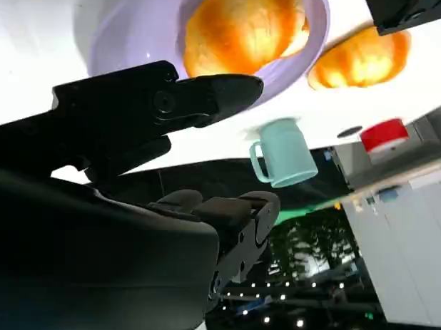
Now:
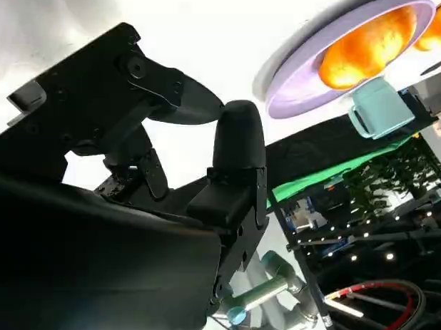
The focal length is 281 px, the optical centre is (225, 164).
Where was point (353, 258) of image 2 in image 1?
[266, 320]
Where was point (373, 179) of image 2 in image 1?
[296, 242]
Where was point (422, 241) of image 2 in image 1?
[331, 312]
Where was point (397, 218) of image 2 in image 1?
[313, 285]
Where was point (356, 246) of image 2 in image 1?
[271, 308]
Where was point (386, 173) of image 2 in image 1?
[309, 239]
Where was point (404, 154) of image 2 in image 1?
[328, 223]
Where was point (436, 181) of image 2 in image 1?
[351, 255]
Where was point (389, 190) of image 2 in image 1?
[310, 256]
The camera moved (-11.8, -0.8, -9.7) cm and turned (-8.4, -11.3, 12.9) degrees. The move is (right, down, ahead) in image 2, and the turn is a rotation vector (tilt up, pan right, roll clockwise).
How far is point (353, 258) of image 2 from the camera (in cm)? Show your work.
Match in image 1: (266, 320)
Lens distortion: small
Without the rotation = (266, 320) rotated by (8.4, 11.3, -12.9) degrees = (350, 259)
Parallax in x = 350 − 353 = -3 px, too small to triangulate
Depth by eye ≈ 475.3 cm
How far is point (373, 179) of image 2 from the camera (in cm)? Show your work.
Match in image 1: (296, 242)
Lens distortion: small
Without the rotation = (296, 242) rotated by (8.4, 11.3, -12.9) degrees = (368, 179)
Parallax in x = 368 − 373 = -5 px, too small to triangulate
Depth by eye ≈ 399.9 cm
